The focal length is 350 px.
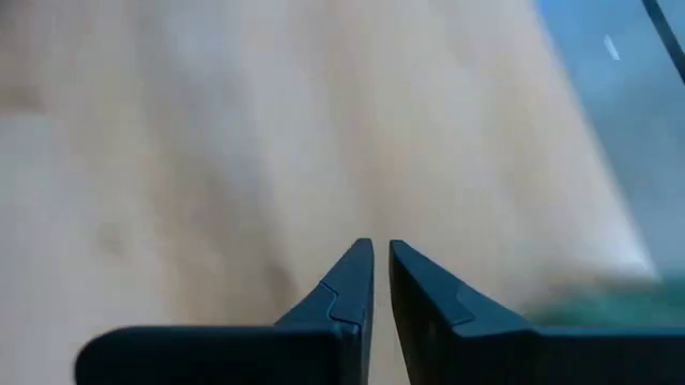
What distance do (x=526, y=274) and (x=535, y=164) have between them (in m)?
0.063

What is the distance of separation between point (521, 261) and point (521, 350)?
0.163 metres

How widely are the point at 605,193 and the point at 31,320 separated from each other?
32.5 cm

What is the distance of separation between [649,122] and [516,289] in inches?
59.12

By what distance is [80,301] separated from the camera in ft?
0.619

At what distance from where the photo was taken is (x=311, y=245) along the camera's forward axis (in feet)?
0.558

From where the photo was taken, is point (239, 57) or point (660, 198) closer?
point (239, 57)

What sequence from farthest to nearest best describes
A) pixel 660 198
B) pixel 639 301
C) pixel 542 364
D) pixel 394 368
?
pixel 660 198 > pixel 639 301 > pixel 394 368 > pixel 542 364

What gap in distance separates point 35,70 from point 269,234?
0.583 feet

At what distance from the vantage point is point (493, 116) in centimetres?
20.0

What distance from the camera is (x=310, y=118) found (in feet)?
0.606

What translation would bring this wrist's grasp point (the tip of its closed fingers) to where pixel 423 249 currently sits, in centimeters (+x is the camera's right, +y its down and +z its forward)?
(2.7, 1.0, 6.7)

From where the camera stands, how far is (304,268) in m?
0.167

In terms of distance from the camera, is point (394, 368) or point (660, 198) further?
point (660, 198)

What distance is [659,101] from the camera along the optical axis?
128.0 cm

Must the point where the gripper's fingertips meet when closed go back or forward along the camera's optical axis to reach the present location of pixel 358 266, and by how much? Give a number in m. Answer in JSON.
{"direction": "back", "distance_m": 0.026}

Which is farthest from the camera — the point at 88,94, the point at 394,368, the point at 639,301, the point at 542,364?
the point at 88,94

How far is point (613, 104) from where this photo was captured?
124.4 cm

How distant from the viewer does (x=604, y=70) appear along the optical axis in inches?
50.24

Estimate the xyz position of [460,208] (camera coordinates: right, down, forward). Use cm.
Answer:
(5.9, 0.8, 18.4)

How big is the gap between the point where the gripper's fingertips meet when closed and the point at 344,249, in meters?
0.065

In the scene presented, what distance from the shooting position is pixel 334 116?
0.187 metres

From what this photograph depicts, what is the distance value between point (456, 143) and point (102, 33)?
9.30 inches

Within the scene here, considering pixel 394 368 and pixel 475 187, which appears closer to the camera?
pixel 394 368

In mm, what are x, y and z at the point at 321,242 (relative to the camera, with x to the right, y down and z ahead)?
(-13, 24, 171)

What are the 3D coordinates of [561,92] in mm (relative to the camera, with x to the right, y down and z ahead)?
(130, -62, 210)

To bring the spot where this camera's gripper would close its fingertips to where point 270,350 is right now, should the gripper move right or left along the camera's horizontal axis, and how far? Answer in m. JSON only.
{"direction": "left", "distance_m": 0.018}
